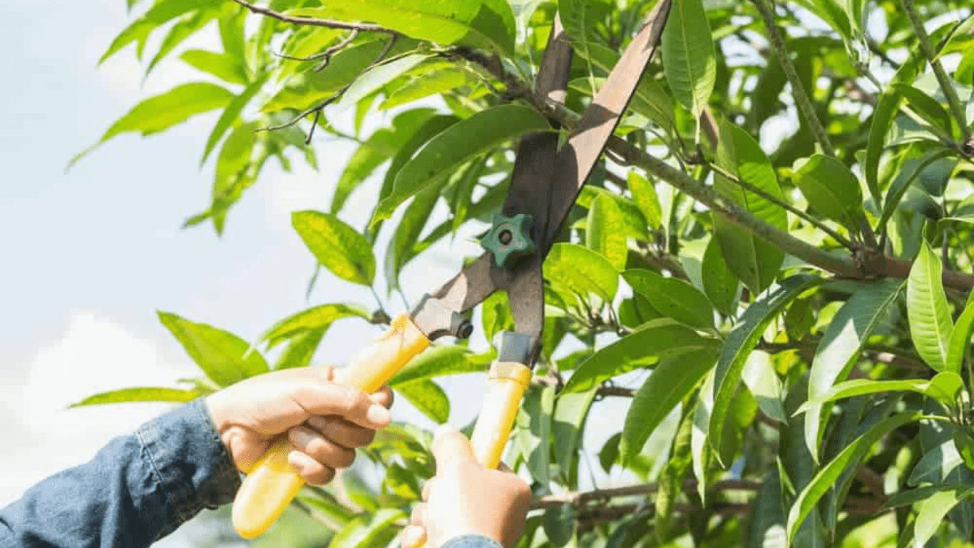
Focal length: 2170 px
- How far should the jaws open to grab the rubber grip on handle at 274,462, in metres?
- It's about 0.031 m across.
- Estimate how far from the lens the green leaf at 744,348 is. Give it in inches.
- Depth: 57.6 in.
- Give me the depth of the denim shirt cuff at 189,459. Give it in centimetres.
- It's about 151.8 cm away.
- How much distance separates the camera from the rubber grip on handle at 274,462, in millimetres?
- Roughly 1424 mm.
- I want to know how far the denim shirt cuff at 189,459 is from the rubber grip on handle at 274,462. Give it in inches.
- Straight line: 4.6 in.
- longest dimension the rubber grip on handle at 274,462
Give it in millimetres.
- Roughly 178 mm.
